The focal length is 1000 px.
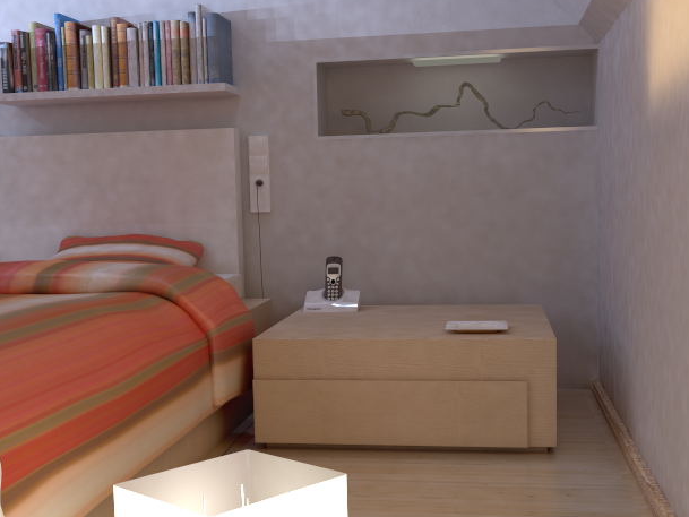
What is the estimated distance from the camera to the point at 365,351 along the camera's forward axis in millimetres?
2852

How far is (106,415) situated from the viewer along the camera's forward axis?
1.94 metres

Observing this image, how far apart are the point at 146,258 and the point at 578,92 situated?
5.80ft

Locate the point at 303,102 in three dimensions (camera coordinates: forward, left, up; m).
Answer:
(3.77, 0.15, 0.58)

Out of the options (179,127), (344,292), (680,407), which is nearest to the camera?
(680,407)

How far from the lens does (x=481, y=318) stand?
3.24 meters

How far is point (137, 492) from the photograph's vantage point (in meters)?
1.47

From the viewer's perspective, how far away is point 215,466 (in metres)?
1.57

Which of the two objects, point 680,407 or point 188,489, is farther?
point 680,407

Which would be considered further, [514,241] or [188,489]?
[514,241]

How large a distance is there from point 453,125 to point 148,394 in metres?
2.16

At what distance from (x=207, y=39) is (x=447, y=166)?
3.22 feet

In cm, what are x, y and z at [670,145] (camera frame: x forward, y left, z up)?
(217, -69, 24)

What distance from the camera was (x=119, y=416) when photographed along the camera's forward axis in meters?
2.00

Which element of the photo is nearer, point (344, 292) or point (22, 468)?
point (22, 468)

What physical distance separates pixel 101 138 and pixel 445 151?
1.29 metres

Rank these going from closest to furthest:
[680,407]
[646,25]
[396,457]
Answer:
[680,407] → [646,25] → [396,457]

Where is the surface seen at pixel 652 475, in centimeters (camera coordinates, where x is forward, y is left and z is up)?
(243, -74, -52)

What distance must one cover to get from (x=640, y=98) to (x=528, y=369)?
78cm

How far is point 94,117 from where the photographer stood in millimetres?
3898

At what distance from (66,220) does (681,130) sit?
250 cm

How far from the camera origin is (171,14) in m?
3.82

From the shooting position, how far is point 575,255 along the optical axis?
367 centimetres
